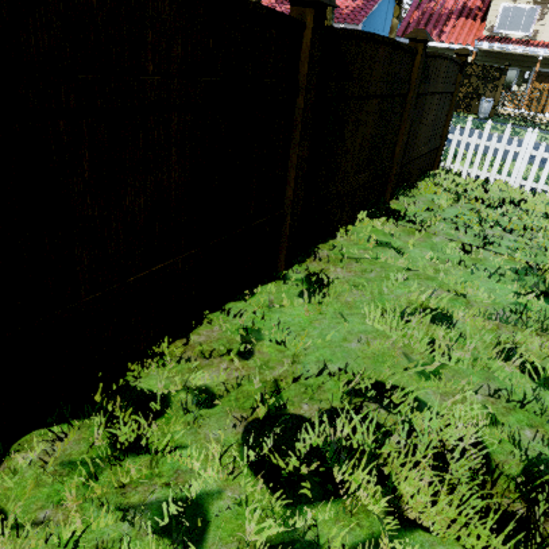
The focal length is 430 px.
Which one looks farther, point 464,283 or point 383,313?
point 464,283

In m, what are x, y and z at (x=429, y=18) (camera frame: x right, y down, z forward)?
(9.77, -16.03, 26.65)

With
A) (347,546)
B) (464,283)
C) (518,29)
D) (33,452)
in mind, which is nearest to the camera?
(347,546)

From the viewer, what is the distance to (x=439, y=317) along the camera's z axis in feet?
11.7

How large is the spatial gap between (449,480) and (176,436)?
1404 millimetres

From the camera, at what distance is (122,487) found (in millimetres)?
1973

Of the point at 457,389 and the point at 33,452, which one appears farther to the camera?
the point at 457,389

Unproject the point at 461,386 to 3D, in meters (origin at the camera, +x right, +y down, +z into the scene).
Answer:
(1.21, 0.72, 2.69)

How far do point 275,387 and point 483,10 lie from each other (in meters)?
30.9

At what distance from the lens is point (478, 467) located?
7.13 feet

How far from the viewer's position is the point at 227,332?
3.12 meters

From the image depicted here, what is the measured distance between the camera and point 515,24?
23.0 meters

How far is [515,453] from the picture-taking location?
91.5 inches

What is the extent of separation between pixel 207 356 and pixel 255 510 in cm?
113

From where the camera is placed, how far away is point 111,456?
6.79 ft

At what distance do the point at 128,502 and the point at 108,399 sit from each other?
2.19 feet

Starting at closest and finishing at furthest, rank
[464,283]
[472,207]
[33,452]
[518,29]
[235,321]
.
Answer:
[33,452] → [235,321] → [464,283] → [472,207] → [518,29]

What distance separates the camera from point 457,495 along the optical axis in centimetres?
207

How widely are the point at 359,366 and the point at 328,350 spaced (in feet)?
0.83

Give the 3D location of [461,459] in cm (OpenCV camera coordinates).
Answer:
(97, 96, 216)

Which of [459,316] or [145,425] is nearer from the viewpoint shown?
[145,425]

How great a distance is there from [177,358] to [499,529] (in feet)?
6.56

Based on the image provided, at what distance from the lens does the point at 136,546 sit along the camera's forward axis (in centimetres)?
177
